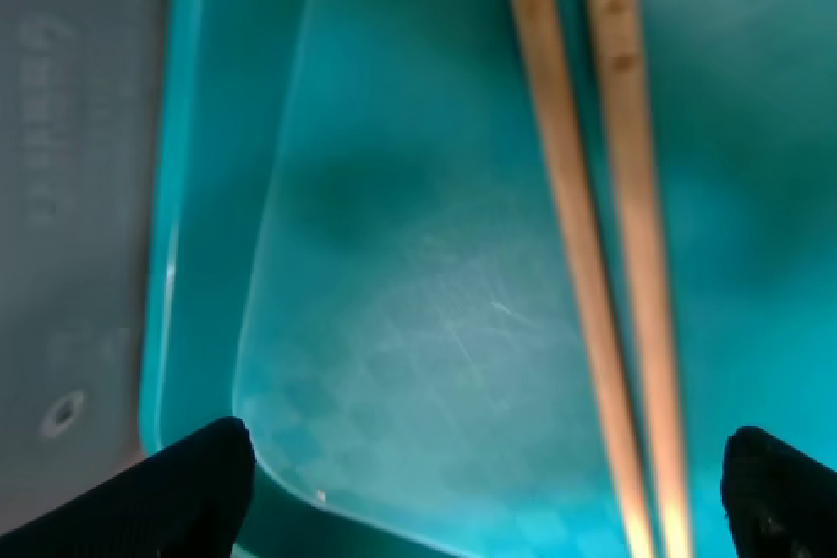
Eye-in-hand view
Question: What is the Euclidean distance from the gripper fingertips to the stick at (x=592, y=311)? Tell me briefly.
Answer: About 4cm straight-line.

Question: Alignment to the teal tray at (x=362, y=310), two components please: lateral and vertical. Answer in a sentence.
Answer: Go 3cm to the left and 0cm up.

Question: Along the approach vector, what's the offset from the TCP to the teal tray at (x=362, y=310)? Tell me briefly.
Answer: Something like 4cm.

